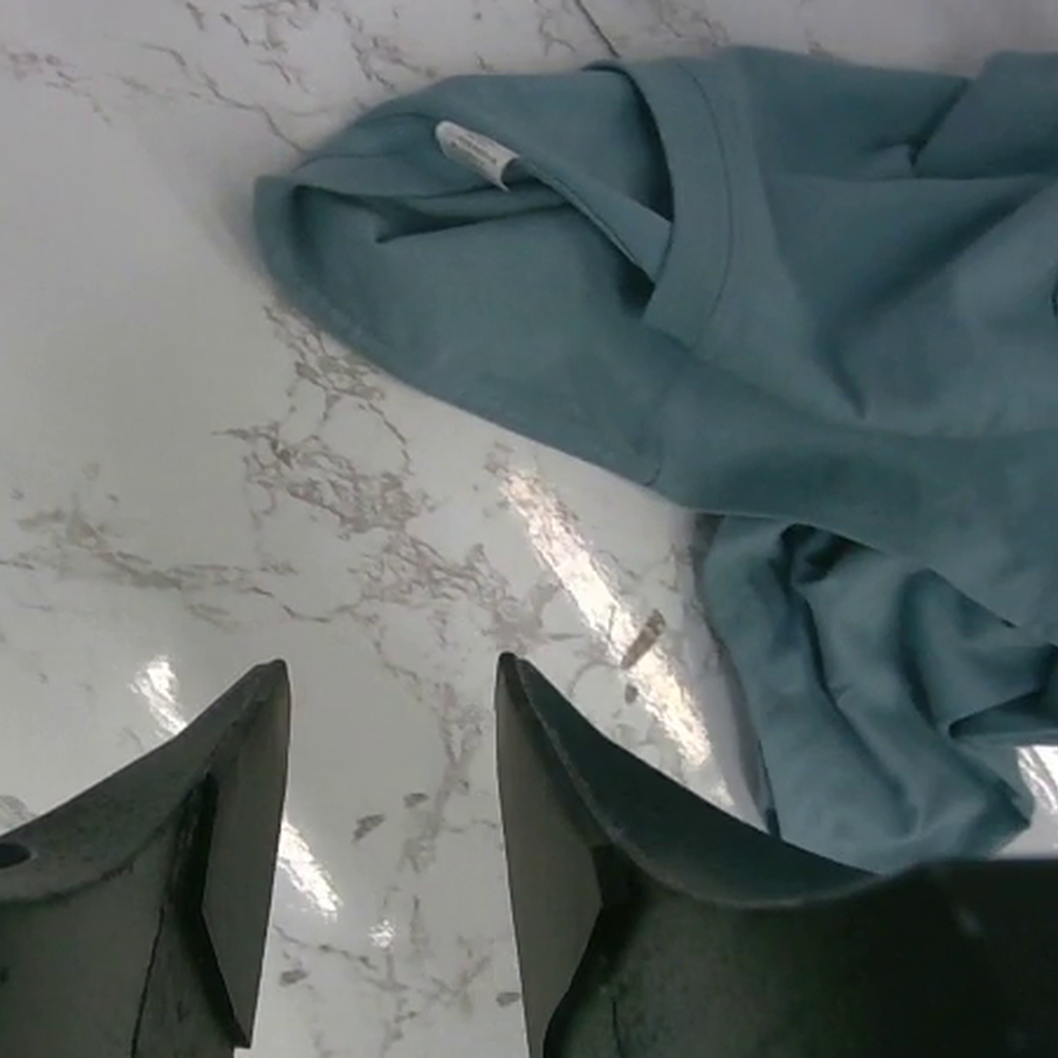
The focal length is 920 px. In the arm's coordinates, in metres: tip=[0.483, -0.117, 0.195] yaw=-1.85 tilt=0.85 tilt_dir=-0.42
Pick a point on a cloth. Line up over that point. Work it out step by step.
Cloth: pixel (808, 293)
Going straight down, the gripper lands at: (315, 598)
Error right in the image ≈ 0.165 m
Error up in the image ≈ 0.104 m
Image right, in the arm's axes = (cos(yaw), sin(yaw)) = (cos(-1.85), sin(-1.85)) = (-0.276, -0.961)
Image up, in the arm's axes = (-sin(yaw), cos(yaw)) = (0.961, -0.276)
Move = error right × image right + error up × image up = 0.165 × (-0.276, -0.961) + 0.104 × (0.961, -0.276) = (0.054, -0.187) m
New position = tip + move = (0.483, -0.117) + (0.054, -0.187) = (0.537, -0.304) m
Length of the move = √(0.054² + (-0.187)²) = 0.195 m
Already lined up (within 0.02 m)? 0.195 ≥ 0.02, so no
